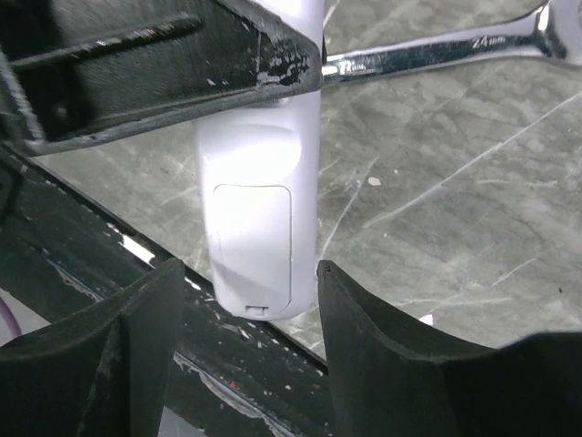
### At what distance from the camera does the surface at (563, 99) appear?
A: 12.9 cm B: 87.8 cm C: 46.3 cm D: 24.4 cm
D

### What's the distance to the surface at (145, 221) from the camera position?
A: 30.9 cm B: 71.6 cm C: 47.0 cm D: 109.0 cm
A

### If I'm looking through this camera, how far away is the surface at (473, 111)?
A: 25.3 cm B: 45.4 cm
A

